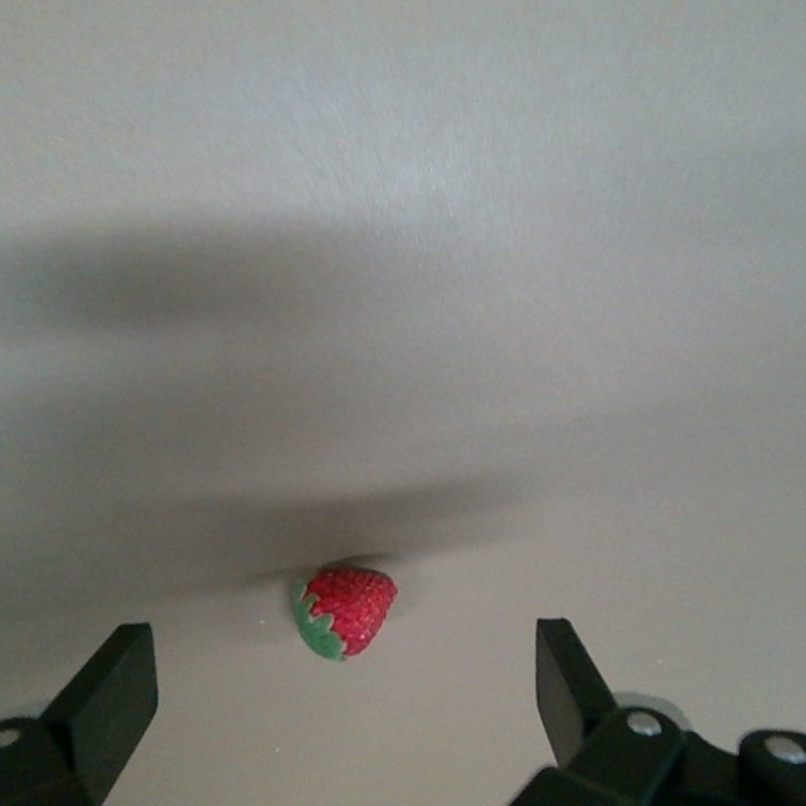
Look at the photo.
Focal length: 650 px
[INFO] object width the strawberry: 34 millimetres.
[INFO] viewer distance to the strawberry: 233 millimetres.
